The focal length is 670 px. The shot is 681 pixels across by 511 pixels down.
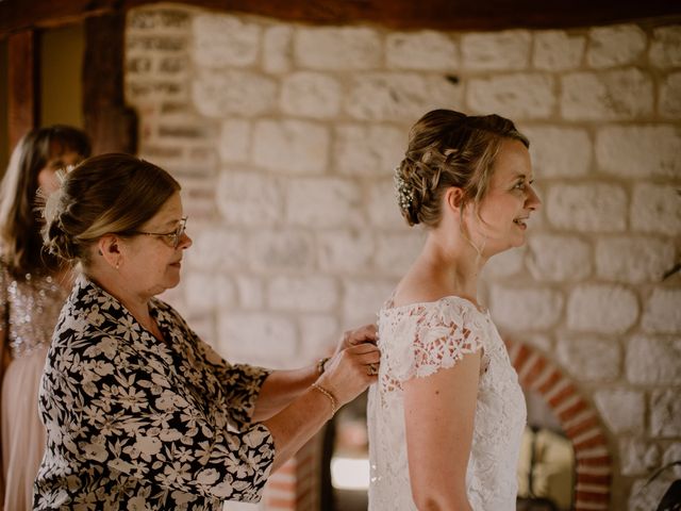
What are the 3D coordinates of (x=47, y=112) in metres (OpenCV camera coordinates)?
(-1.55, -0.76, 3.54)

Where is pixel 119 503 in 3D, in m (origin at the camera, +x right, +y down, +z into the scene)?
(-0.48, 0.54, 1.47)

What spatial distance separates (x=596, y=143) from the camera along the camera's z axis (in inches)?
114

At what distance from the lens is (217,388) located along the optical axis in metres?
1.84

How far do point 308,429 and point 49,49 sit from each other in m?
2.77

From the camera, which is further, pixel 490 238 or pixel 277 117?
pixel 277 117

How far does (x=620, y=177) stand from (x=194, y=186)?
191cm

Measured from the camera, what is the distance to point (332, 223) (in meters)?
3.09

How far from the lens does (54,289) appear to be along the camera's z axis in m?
2.27

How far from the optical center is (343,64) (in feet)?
9.98

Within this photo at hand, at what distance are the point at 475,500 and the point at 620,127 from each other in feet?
6.40

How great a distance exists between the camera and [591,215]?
290 cm

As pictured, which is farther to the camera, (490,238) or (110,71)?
(110,71)

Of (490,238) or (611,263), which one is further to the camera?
(611,263)

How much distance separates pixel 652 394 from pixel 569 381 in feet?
1.13

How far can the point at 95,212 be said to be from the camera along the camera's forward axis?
1.51 meters

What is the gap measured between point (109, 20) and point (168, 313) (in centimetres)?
194

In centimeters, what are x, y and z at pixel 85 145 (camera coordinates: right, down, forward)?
(-95, -41, 250)

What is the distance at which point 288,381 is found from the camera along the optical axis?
1.99 meters

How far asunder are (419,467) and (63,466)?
0.78 meters

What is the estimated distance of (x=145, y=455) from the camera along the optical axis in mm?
1400
